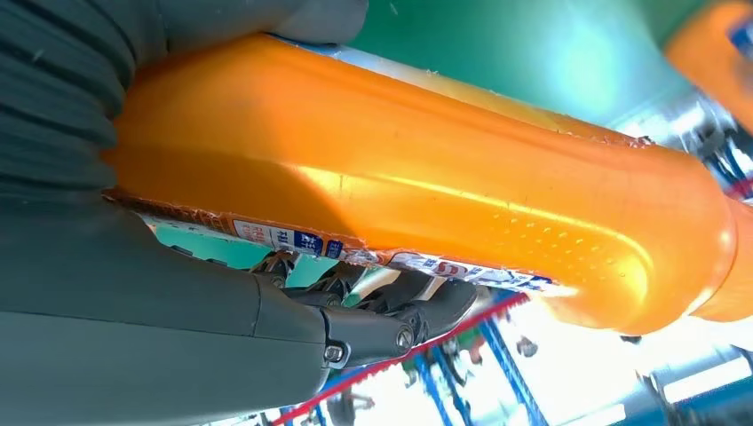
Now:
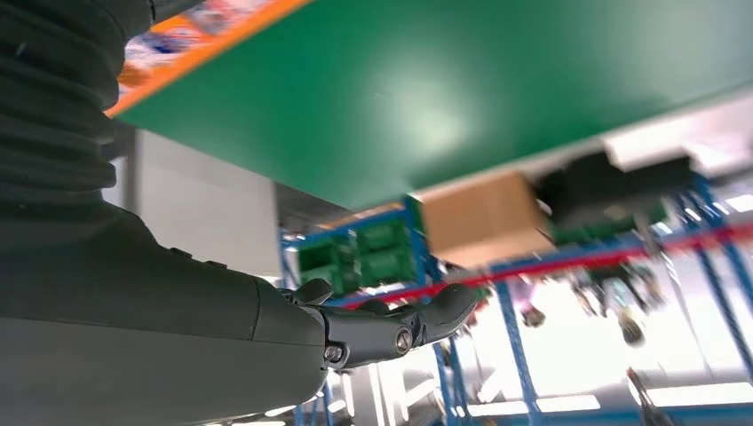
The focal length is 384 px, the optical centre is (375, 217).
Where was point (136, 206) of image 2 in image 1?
hidden
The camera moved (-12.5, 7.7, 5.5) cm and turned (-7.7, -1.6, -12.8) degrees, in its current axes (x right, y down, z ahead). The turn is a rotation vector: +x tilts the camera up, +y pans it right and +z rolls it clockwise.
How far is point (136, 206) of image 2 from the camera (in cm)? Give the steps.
Match in image 1: hidden, so can't triangulate
Depth by eye ≈ 103.6 cm
